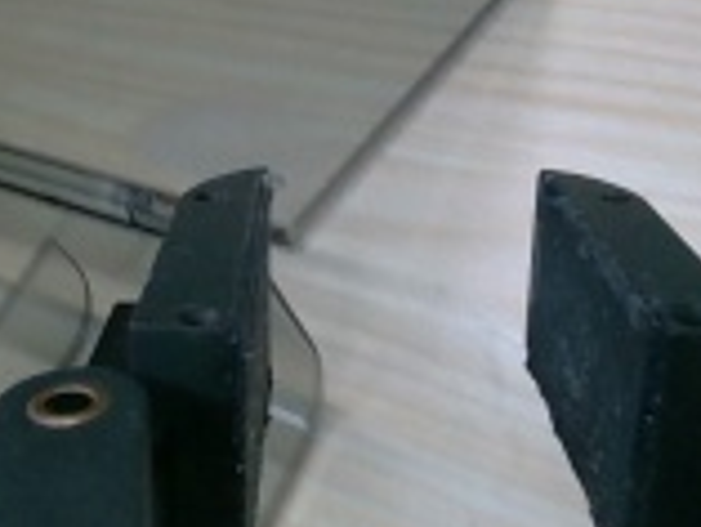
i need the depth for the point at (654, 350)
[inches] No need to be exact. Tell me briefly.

The z-distance from the camera to the point at (654, 350) is 3 in.

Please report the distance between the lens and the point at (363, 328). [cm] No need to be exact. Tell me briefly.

The estimated depth of the point at (363, 328) from the camera is 20 cm.

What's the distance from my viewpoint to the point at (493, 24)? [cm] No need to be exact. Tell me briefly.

In camera coordinates, the point at (493, 24) has a depth of 23 cm.

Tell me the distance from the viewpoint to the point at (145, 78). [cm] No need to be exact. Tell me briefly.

The camera sees the point at (145, 78) at a depth of 26 cm.

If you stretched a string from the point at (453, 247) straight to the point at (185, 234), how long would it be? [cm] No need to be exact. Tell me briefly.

The Euclidean distance from the point at (453, 247) to the point at (185, 234) measures 12 cm.

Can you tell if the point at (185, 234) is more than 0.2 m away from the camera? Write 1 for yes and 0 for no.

0

